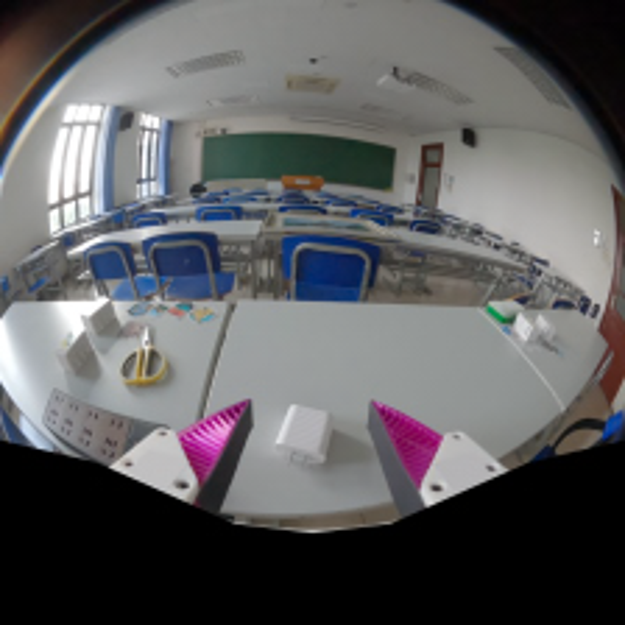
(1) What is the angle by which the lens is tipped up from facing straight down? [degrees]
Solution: Around 59°
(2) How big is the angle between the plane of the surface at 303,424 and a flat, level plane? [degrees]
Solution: Around 7°
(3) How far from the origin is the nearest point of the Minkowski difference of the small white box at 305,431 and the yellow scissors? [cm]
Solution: Around 18cm
